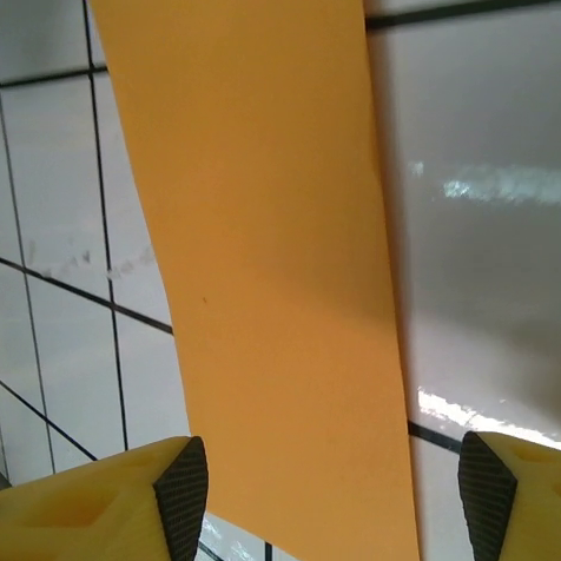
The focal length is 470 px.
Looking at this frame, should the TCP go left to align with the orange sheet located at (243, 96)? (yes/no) yes
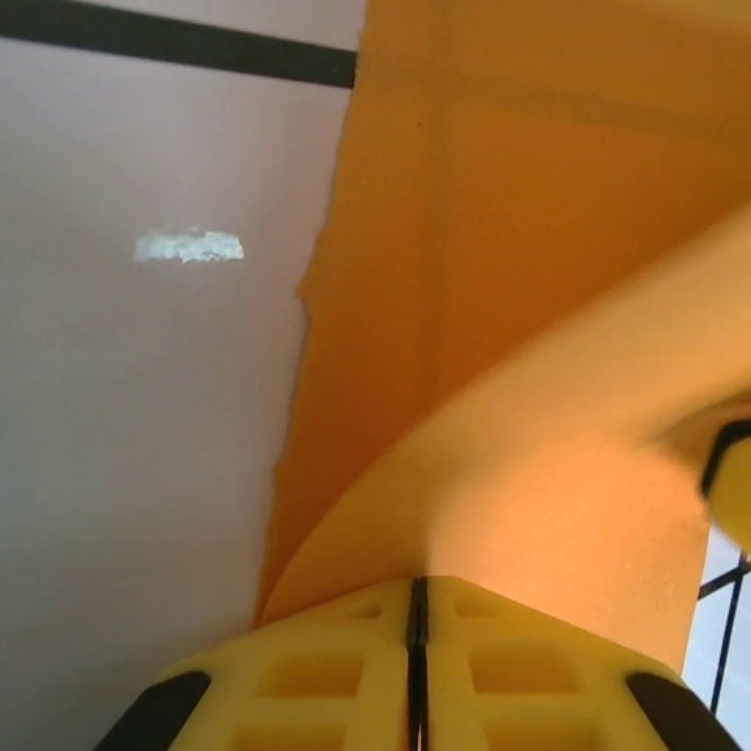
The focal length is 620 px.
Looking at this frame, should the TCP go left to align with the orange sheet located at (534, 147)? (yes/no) no
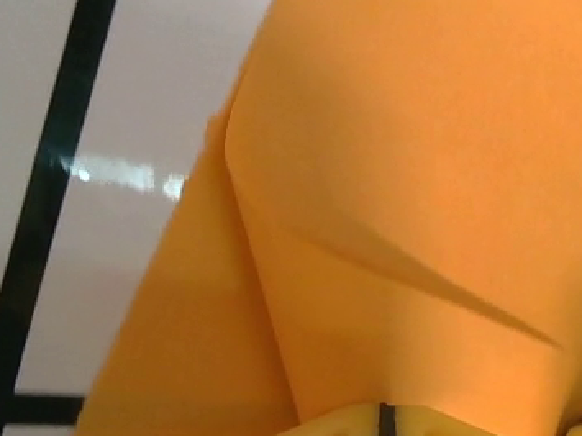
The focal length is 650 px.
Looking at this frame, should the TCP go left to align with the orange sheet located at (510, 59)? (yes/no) no
